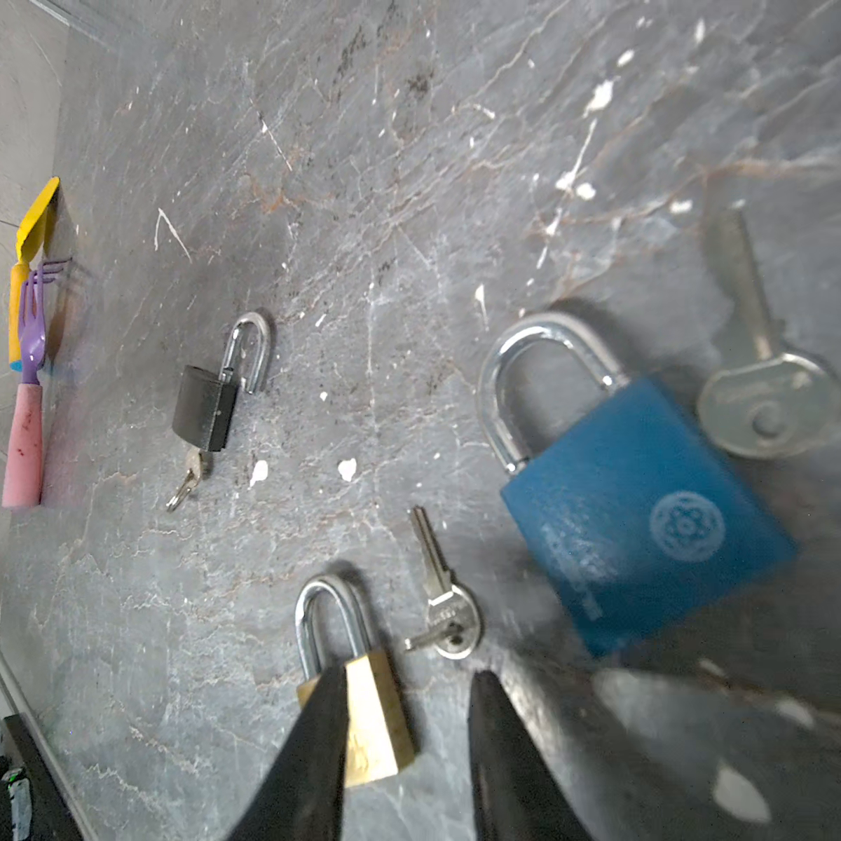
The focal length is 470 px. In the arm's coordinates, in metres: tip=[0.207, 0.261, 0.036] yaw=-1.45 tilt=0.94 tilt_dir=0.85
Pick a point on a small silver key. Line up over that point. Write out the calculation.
Small silver key: at (454, 632)
Spot straight below the gripper: (474, 659)
Offset right in the picture ≈ -0.004 m
Offset up in the picture ≈ 0.005 m
Picture right, in the arm's axes = (cos(yaw), sin(yaw)) = (cos(-1.45), sin(-1.45)) = (0.121, -0.993)
Picture up, in the arm's axes = (-sin(yaw), cos(yaw)) = (0.993, 0.121)
Move = offset right * picture right + offset up * picture up = -0.004 * (0.121, -0.993) + 0.005 * (0.993, 0.121) = (0.004, 0.005) m
Goal = tip + move = (0.207, 0.261) + (0.004, 0.005) = (0.211, 0.266) m
Distance to move = sqrt(0.004^2 + 0.005^2) = 0.006 m
Lined up before the move (within 0.02 m)? 0.006 < 0.02, so yes
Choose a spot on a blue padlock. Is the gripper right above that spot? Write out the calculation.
Blue padlock: at (641, 521)
Spot straight below the gripper: (474, 659)
Offset right in the picture ≈ 0.044 m
Offset up in the picture ≈ 0.031 m
Picture right, in the arm's axes = (cos(yaw), sin(yaw)) = (cos(-1.45), sin(-1.45)) = (0.121, -0.993)
Picture up, in the arm's axes = (-sin(yaw), cos(yaw)) = (0.993, 0.121)
Move = offset right * picture right + offset up * picture up = 0.044 * (0.121, -0.993) + 0.031 * (0.993, 0.121) = (0.036, -0.040) m
Goal = tip + move = (0.207, 0.261) + (0.036, -0.040) = (0.243, 0.221) m
Distance to move = sqrt(0.036^2 + (-0.040)^2) = 0.054 m
Lined up (within 0.02 m)? 0.054 >= 0.02, so no
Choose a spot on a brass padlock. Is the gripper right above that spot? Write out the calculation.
Brass padlock: at (379, 751)
Spot straight below the gripper: (474, 659)
Offset right in the picture ≈ -0.024 m
Offset up in the picture ≈ -0.023 m
Picture right, in the arm's axes = (cos(yaw), sin(yaw)) = (cos(-1.45), sin(-1.45)) = (0.121, -0.993)
Picture up, in the arm's axes = (-sin(yaw), cos(yaw)) = (0.993, 0.121)
Move = offset right * picture right + offset up * picture up = -0.024 * (0.121, -0.993) + (-0.023) * (0.993, 0.121) = (-0.026, 0.021) m
Goal = tip + move = (0.207, 0.261) + (-0.026, 0.021) = (0.181, 0.282) m
Distance to move = sqrt((-0.026)^2 + 0.021^2) = 0.033 m
Lined up (within 0.02 m)? 0.033 >= 0.02, so no
